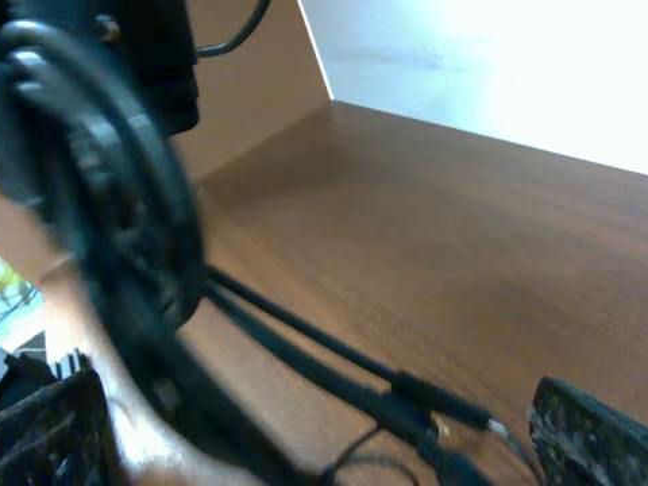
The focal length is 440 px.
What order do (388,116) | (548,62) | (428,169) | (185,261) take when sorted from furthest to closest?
(388,116), (428,169), (548,62), (185,261)

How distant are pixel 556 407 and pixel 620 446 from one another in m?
0.017

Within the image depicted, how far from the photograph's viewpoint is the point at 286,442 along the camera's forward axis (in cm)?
45.7

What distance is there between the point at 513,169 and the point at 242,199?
513 mm

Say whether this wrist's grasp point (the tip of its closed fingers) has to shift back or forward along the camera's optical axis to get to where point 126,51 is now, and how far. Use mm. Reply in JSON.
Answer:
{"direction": "forward", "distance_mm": 52}

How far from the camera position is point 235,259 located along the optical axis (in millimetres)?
739

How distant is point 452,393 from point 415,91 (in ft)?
2.046

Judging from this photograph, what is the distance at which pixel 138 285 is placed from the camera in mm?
86

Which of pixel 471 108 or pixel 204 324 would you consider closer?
pixel 204 324

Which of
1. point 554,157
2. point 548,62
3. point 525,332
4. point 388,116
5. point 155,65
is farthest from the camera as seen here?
point 388,116

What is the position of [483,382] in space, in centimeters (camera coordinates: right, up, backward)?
(15.9, -13.9, -43.5)

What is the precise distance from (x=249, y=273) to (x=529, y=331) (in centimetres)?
41.6

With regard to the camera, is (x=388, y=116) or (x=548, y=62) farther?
(x=388, y=116)

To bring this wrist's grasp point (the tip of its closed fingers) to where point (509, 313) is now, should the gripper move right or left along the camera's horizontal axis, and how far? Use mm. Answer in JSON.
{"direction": "right", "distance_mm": 206}

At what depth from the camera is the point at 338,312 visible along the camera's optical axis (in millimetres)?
572

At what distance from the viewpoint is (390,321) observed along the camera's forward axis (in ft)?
1.743

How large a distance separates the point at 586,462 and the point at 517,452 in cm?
34.8

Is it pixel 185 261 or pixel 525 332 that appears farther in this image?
pixel 525 332

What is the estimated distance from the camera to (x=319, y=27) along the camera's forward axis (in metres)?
1.008

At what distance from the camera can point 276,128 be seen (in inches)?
43.39

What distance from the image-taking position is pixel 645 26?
478mm

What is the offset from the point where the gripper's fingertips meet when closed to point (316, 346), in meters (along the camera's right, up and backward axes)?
(-0.009, -0.093, -0.445)

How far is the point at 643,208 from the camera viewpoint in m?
0.533

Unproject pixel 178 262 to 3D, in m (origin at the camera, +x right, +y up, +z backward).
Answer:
(-0.027, -0.004, -0.081)

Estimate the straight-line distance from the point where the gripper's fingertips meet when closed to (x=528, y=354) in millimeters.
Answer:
411

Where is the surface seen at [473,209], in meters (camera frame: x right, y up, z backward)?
(0.217, 0.048, -0.637)

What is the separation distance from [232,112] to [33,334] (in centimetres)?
231.7
